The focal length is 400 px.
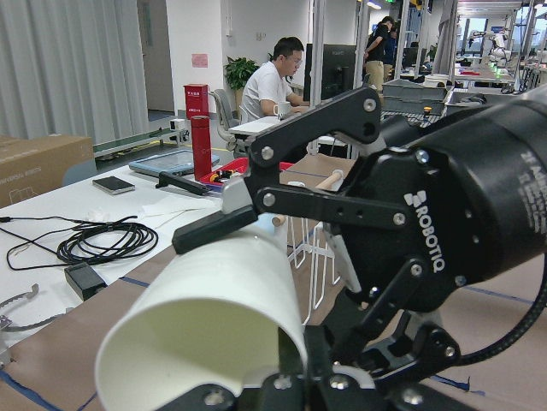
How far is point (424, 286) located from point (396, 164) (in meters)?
0.059

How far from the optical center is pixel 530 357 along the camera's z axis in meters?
0.535

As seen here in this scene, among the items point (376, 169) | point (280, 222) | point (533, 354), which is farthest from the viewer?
point (533, 354)

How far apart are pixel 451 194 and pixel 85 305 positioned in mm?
605

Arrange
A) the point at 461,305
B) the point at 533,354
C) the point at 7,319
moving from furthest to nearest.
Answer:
the point at 7,319
the point at 461,305
the point at 533,354

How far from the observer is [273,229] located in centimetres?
20.5

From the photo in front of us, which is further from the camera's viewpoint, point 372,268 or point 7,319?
point 7,319

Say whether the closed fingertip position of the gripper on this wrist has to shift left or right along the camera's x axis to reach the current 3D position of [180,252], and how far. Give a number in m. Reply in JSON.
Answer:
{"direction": "left", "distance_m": 0.052}

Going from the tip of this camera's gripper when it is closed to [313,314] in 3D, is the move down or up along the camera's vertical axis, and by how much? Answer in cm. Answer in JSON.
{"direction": "down", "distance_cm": 10.7}

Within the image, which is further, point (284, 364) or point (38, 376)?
point (38, 376)

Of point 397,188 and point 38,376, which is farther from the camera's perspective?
point 38,376

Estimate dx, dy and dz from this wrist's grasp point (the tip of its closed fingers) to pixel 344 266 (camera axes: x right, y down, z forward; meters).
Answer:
(0.019, -0.030, 0.020)

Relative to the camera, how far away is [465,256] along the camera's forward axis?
0.593 feet

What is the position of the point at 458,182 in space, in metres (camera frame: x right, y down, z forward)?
(0.077, -0.010, 0.167)

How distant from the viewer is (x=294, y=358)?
0.428ft

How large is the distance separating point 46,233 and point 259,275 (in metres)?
1.049

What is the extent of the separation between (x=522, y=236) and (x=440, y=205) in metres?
0.034

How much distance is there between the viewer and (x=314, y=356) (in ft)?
0.432

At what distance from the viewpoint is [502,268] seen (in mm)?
171

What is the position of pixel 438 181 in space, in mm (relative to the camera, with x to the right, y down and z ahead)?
(73, -11, 177)

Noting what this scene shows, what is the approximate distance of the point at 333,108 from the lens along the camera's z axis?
164 millimetres

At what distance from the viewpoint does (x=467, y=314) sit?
619 mm

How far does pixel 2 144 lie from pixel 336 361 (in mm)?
3438

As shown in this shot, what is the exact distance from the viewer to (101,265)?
0.877 meters

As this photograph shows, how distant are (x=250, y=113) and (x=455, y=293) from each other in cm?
234.1

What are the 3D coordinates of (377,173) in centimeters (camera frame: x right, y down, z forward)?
(4.5, -1.5, 17.4)

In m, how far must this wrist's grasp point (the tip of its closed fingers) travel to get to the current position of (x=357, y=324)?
0.030
